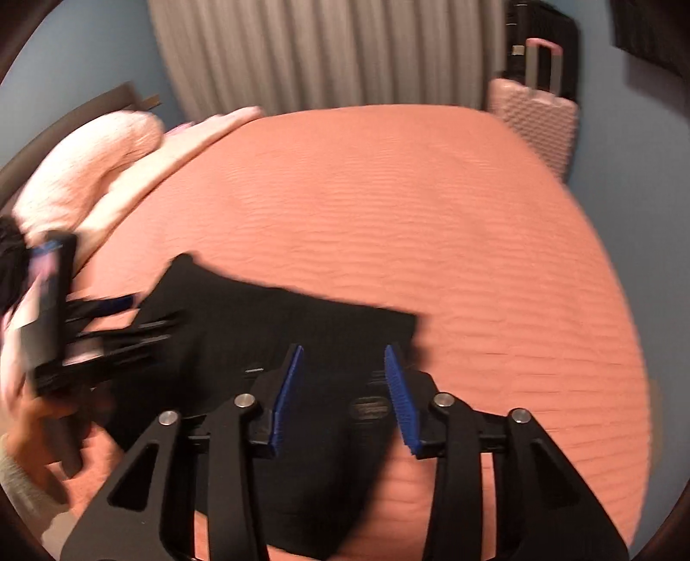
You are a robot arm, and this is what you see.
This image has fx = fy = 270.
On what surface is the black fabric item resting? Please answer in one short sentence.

The black fabric item is resting on a bed with a quilted cover.

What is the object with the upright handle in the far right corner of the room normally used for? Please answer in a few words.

Carrying belongings when travelling.

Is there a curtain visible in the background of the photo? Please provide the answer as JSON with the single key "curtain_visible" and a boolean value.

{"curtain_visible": true}

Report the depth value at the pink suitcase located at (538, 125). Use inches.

about 32.8 inches

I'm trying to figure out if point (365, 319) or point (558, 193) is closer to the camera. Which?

point (365, 319)

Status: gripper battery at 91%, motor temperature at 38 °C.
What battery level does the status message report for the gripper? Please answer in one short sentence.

The gripper battery level is reported as 91%.

